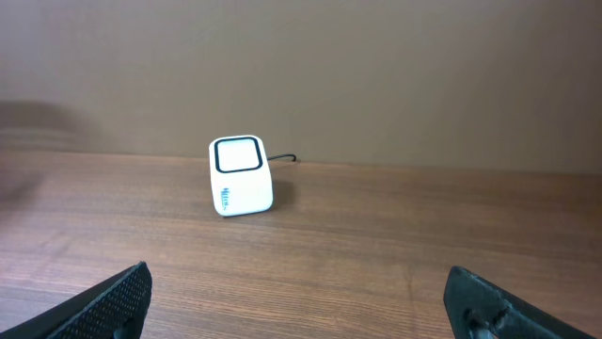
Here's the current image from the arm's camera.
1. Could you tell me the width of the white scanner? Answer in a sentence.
The real width of the white scanner is roughly 90 mm.
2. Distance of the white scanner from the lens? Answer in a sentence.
The depth at the white scanner is 462 mm.
